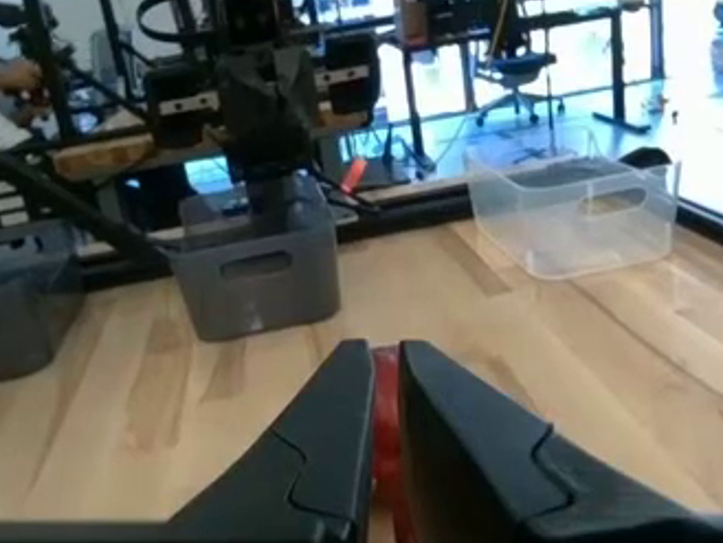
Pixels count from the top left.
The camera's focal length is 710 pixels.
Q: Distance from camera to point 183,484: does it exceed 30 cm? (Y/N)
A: Y.
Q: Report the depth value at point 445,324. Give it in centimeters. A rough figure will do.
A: About 55 cm.
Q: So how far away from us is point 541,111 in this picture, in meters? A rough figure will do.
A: About 4.09 m.
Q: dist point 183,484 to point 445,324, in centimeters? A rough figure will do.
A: About 23 cm.
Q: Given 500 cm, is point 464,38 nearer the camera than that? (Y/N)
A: Y.
